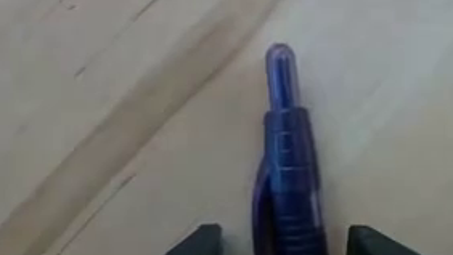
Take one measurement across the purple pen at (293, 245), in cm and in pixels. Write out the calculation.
Actual span ≈ 1.5 cm
Endpoints: (255, 250), (327, 242)
Span in the image = sqrt((327 - 255)^2 + (250 - 242)^2) = 72 px
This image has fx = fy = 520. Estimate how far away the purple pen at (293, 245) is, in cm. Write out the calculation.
Distance from the camera = focal length * actual span / span in the image = 520 * 1.5 / 72 = 10.8 cm
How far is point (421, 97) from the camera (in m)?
0.115
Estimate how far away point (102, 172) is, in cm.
10.7
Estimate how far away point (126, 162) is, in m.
0.107
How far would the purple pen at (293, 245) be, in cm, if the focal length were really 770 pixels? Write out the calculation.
Distance from the camera = focal length * actual span / span in the image = 770 * 1.5 / 72 = 16.0 cm
